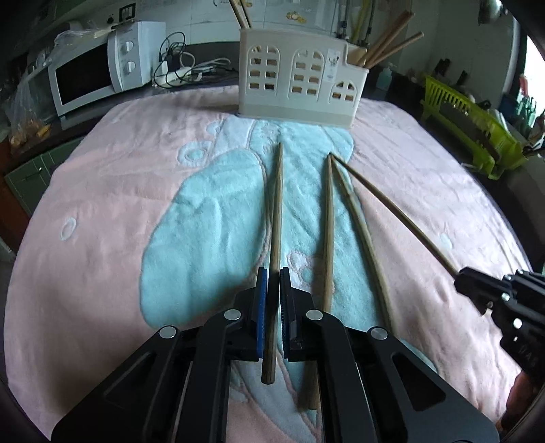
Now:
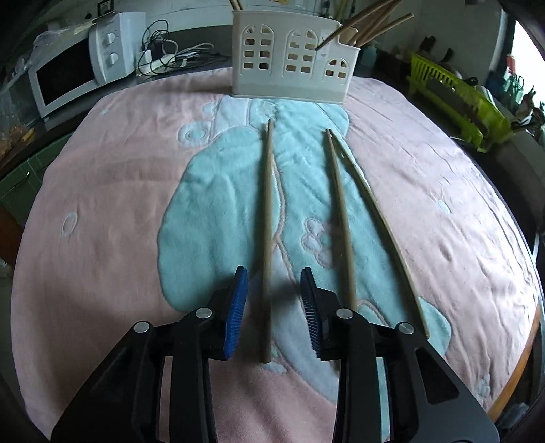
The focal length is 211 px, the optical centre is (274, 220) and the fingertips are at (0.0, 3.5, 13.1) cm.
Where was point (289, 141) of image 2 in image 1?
[285, 168]
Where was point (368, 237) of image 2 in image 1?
[354, 274]
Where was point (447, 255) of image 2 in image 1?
[442, 295]
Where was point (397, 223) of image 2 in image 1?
[390, 260]
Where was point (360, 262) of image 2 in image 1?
[342, 301]
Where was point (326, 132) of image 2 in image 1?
[327, 158]
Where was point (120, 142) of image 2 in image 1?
[124, 155]
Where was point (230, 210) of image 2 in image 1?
[213, 235]
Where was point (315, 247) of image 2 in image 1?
[295, 282]
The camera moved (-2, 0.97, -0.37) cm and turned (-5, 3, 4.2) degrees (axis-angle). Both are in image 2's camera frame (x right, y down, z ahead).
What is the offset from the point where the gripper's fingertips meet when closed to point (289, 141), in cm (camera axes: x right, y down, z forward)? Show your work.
In image 1: (285, 168)
Lens distortion: small
Corrected for the turn = (285, 168) rotated by (5, -3, -4.2) degrees = (269, 148)
Parallax in x = 269 − 289 = -20 px
Pixels from centre = 269 − 274 = -5 px
Depth = (focal length × move right − pixels from centre × move ahead) / parallax = (211 × (-2) − (-5) × (-0.37)) / (-20) = (-422 − 1.85) / (-20) = -423.85 / (-20) = 21.2 cm
Right of the camera ≈ 1.5 cm
Down from the camera ≈ -8.3 cm
Offset = (right, down, depth) − fingertips = (1.5, -8.3, 21.2) − (0.0, 3.5, 13.1) = (1.5, -11.8, 8.1) cm
Between the fingers? no
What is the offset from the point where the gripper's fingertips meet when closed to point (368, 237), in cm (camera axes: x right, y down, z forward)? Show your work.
In image 1: (354, 274)
Lens distortion: small
Corrected for the turn = (354, 274) rotated by (5, -3, -4.2) degrees = (343, 249)
Parallax in x = 343 − 368 = -25 px
Pixels from centre = 343 − 274 = 69 px
Depth = (focal length × move right − pixels from centre × move ahead) / parallax = (211 × (-2) − 69 × (-0.37)) / (-25) = (-422 − (-25.53)) / (-25) = -396.47 / (-25) = 15.9 cm
Right of the camera ≈ 7.6 cm
Down from the camera ≈ 1.4 cm
Offset = (right, down, depth) − fingertips = (7.6, 1.4, 15.9) − (0.0, 3.5, 13.1) = (7.6, -2.1, 2.8) cm
Between the fingers? no
